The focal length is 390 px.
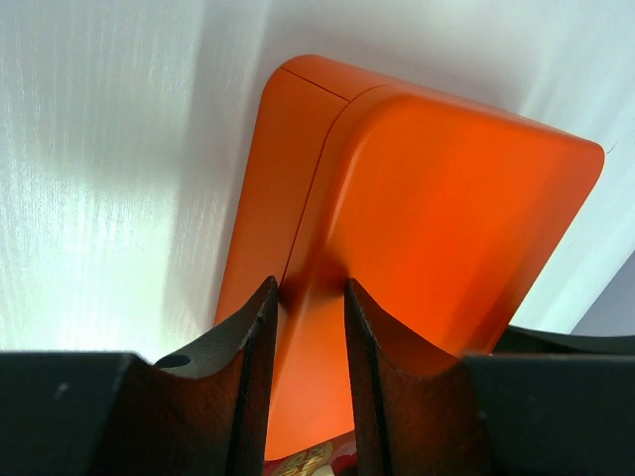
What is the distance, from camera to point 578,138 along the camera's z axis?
7.26 inches

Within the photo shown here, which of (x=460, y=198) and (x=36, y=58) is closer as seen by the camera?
(x=36, y=58)

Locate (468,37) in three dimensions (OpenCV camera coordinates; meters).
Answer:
(0.077, -0.104, 0.197)

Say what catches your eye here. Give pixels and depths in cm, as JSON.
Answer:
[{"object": "box", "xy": [437, 198], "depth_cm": 14.4}]

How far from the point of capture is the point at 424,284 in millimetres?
170

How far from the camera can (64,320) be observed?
0.549 ft

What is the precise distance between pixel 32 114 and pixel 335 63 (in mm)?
105

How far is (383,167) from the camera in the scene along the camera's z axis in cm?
12.3

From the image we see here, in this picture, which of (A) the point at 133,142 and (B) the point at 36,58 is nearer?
(B) the point at 36,58

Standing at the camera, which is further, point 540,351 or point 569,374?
point 540,351

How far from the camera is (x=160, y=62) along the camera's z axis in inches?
5.27

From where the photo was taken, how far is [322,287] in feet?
0.451

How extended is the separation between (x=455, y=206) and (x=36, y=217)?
0.515 ft

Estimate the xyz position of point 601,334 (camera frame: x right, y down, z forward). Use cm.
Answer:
(50.8, 17.0, 69.1)

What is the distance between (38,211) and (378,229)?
12.2cm

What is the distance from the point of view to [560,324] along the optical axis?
579 millimetres

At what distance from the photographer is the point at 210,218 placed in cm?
17.7

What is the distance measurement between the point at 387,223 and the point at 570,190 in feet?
0.401
